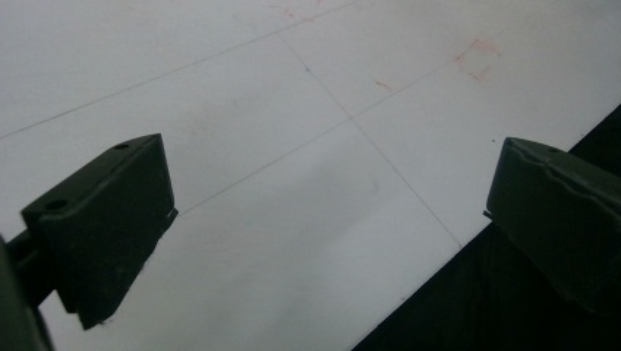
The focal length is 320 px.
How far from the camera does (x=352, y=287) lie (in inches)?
6.59

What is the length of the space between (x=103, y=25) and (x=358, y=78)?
18.2cm

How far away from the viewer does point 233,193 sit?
179 millimetres

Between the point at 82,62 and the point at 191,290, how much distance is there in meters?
0.16

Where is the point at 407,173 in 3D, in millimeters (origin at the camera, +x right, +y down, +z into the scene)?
(64, -1, 204)

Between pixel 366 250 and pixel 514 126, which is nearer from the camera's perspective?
pixel 366 250

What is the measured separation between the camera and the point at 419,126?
0.729 ft

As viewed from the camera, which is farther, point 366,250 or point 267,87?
point 267,87

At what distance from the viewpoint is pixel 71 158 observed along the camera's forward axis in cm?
17.3

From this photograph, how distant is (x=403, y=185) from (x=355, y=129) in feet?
0.16

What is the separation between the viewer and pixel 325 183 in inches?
7.54

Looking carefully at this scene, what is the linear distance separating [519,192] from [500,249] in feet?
0.46

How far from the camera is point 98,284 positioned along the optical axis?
6.2 cm

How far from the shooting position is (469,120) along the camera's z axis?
23.2 centimetres

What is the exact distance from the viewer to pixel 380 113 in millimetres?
222

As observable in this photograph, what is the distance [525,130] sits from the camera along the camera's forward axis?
9.31 inches

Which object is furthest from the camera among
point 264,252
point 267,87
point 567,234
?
point 267,87

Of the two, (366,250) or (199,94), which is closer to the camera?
(366,250)

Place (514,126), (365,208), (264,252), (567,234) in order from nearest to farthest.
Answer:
(567,234)
(264,252)
(365,208)
(514,126)

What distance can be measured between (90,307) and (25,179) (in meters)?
0.15

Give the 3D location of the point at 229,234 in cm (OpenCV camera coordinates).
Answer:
(-4.2, 3.2, 16.9)

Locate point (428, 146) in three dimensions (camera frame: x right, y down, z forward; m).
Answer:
(0.081, -0.019, 0.216)

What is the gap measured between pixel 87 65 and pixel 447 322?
0.27 metres
